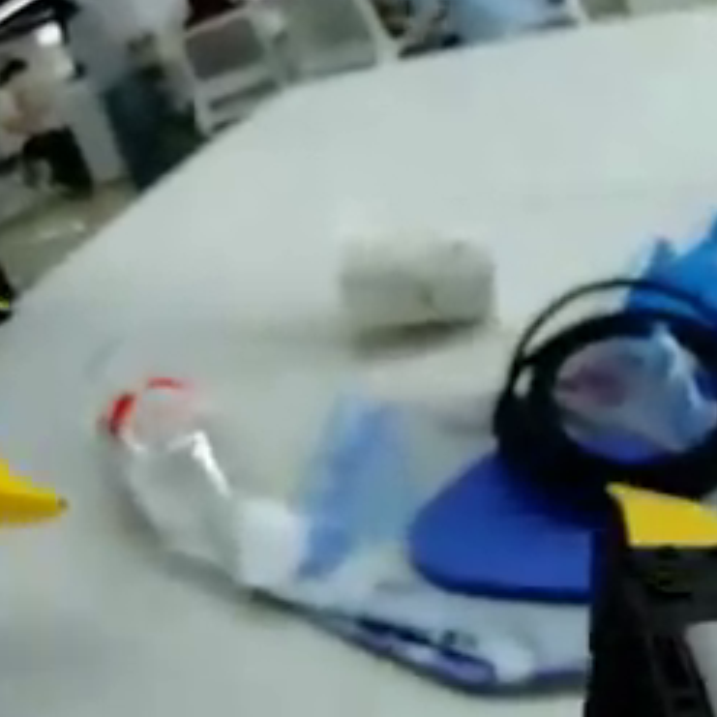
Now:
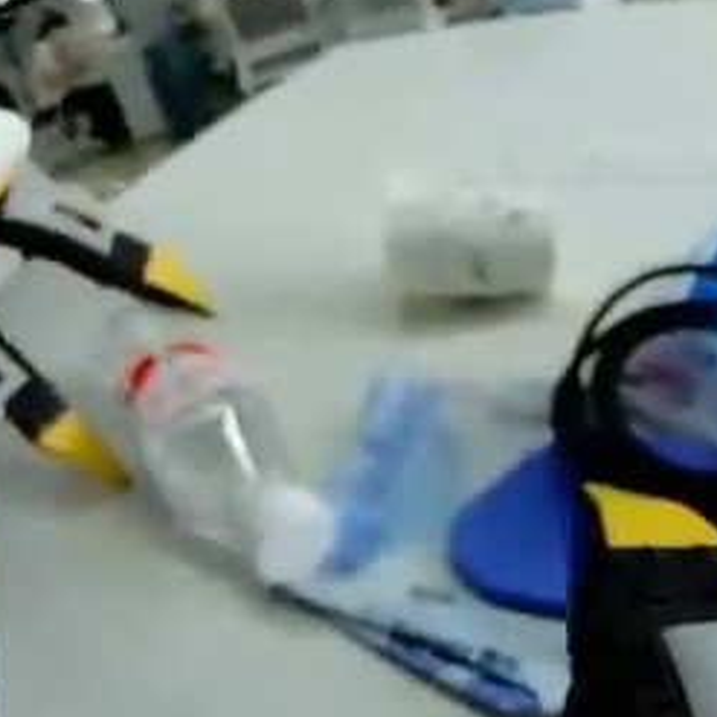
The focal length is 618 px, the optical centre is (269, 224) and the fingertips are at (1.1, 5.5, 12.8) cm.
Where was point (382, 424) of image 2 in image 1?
[342, 442]
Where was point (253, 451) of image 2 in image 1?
[227, 472]
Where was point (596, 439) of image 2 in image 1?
[533, 442]
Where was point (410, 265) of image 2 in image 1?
[362, 298]
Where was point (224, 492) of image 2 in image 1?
[203, 509]
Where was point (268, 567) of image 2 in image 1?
[247, 574]
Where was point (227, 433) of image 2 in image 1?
[202, 458]
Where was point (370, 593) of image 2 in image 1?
[340, 590]
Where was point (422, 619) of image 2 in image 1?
[387, 608]
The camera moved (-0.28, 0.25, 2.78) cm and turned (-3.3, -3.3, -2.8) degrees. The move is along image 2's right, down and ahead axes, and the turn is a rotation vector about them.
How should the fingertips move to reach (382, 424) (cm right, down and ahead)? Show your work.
In image 1: (342, 442)
Lens distortion: too large to triangulate
Depth ≈ 22.6 cm
Right of the camera ≈ 4.3 cm
Down from the camera ≈ 7.7 cm
From the fingertips = (right, down, depth) − fingertips = (4.3, 7.7, 22.6) − (1.1, 5.5, 12.8) = (3.2, 2.2, 9.8) cm
Would the fingertips close on that exact spot? no
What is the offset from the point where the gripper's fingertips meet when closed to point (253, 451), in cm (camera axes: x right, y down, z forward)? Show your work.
In image 1: (227, 472)
Lens distortion: too large to triangulate
Depth ≈ 20.7 cm
Right of the camera ≈ -0.6 cm
Down from the camera ≈ 8.0 cm
From the fingertips = (right, down, depth) − fingertips = (-0.6, 8.0, 20.7) − (1.1, 5.5, 12.8) = (-1.7, 2.5, 7.9) cm
Would the fingertips close on that exact spot? no
